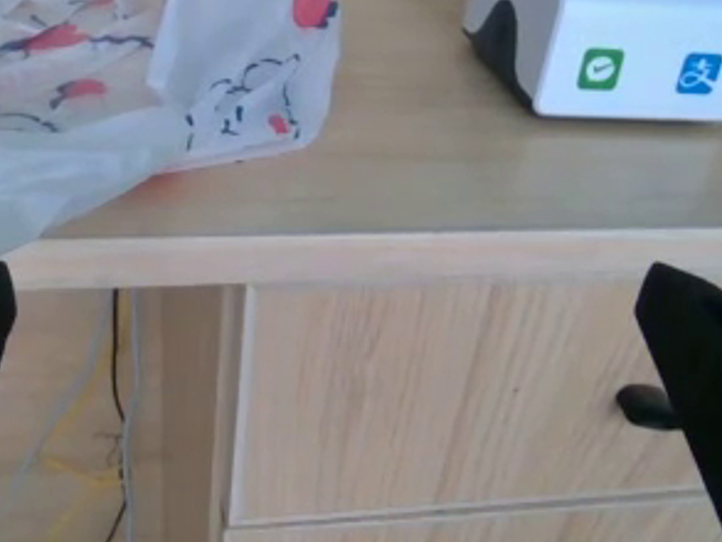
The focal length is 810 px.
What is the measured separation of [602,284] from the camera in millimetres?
364

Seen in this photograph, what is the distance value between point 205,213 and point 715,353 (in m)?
0.205

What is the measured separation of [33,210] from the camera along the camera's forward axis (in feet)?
0.593

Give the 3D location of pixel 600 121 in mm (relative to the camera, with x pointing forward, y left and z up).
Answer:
(388, -109, 69)

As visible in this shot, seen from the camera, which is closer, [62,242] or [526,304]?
[62,242]

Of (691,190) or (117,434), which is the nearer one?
(691,190)

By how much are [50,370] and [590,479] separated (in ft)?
1.824

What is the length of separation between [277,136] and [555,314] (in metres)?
0.154

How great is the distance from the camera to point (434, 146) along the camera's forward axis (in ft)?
1.163

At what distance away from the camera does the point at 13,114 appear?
0.313 metres

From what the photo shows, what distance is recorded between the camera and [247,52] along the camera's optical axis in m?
0.326

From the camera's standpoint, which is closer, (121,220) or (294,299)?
(121,220)

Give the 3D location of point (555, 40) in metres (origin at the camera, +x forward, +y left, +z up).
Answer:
(0.339, -0.077, 0.094)

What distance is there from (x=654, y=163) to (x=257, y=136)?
181mm

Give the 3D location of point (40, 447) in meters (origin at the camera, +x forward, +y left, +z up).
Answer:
(0.837, 0.362, -0.196)

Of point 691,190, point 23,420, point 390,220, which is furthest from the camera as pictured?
point 23,420

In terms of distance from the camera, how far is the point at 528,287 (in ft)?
1.172

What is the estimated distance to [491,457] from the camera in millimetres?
418

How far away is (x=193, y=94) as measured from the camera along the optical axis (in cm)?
31.5

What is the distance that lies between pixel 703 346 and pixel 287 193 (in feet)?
0.682

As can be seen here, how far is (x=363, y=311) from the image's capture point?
0.341 meters

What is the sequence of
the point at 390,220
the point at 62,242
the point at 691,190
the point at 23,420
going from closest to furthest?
1. the point at 62,242
2. the point at 390,220
3. the point at 691,190
4. the point at 23,420

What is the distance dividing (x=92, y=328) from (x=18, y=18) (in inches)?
16.04
